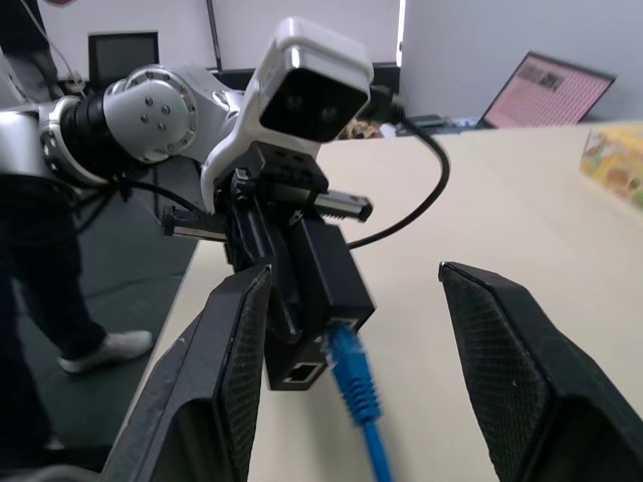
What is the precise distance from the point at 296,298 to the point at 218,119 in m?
0.17

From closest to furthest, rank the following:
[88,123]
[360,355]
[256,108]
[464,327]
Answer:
[464,327] → [360,355] → [256,108] → [88,123]

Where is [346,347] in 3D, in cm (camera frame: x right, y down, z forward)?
(1.0, 3.5, 13.0)

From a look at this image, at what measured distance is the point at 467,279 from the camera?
0.290 ft

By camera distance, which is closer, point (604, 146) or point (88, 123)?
point (88, 123)

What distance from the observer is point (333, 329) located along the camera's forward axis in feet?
0.44

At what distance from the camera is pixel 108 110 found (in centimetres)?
25.7

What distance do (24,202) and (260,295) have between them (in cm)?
29.2

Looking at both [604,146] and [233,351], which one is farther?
[604,146]

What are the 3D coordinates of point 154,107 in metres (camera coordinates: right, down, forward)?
(-0.105, -0.087, 0.256)

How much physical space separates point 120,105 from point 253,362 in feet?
0.79

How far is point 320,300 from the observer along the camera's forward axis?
134 millimetres

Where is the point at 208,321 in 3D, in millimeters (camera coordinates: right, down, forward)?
(-19, 15, 71)

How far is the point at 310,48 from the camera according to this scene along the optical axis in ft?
0.50

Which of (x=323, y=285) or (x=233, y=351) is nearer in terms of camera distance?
(x=233, y=351)

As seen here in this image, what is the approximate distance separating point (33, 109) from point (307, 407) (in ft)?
0.92

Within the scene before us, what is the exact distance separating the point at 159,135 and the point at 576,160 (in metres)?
0.55

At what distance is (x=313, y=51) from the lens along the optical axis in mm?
152

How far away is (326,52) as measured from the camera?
6.08 inches

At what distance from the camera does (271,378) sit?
0.16 metres

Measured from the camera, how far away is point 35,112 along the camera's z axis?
10.97 inches

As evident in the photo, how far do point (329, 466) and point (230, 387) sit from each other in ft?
0.60

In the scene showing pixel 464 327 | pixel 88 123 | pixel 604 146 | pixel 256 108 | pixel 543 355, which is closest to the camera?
pixel 543 355
